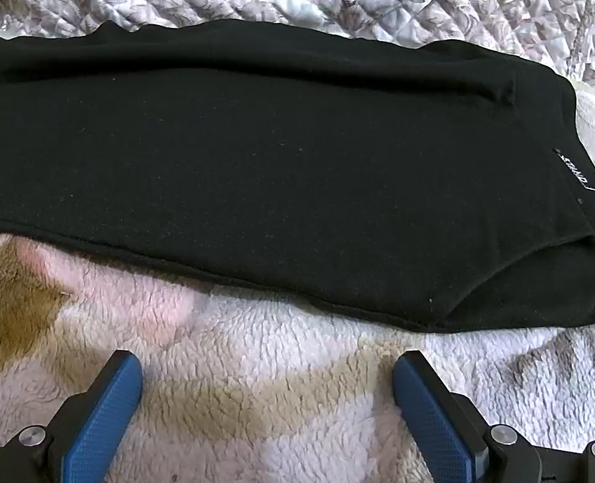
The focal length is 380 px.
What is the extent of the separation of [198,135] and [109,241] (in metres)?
0.08

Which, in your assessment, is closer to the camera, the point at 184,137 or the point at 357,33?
the point at 184,137

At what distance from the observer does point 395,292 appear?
122 millimetres

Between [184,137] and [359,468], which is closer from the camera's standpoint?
[359,468]

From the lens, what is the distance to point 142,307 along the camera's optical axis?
0.408 feet

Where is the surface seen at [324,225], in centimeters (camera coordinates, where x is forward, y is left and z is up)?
(14.3, -1.0, 0.6)

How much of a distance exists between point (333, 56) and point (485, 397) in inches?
9.38

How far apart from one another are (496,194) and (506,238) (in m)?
0.03

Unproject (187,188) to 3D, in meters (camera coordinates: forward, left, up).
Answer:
(0.155, 0.046, 0.022)

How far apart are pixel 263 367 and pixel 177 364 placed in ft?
0.09

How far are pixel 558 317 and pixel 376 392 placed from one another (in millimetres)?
84

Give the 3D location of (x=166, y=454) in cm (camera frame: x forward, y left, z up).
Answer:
(9.0, 3.6, -5.9)

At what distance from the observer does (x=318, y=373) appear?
0.11 meters

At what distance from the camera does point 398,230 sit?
5.64 inches

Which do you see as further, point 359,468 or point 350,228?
point 350,228

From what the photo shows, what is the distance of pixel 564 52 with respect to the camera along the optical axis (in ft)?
1.16

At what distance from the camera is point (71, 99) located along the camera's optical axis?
219mm

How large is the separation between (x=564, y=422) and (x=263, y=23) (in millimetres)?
359

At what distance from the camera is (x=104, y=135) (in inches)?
7.17

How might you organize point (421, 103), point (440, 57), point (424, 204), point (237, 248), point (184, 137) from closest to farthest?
1. point (237, 248)
2. point (424, 204)
3. point (184, 137)
4. point (421, 103)
5. point (440, 57)

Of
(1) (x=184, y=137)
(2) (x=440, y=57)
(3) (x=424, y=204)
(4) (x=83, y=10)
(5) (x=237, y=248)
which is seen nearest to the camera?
(5) (x=237, y=248)

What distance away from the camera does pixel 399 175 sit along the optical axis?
170 mm

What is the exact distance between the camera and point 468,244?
139mm
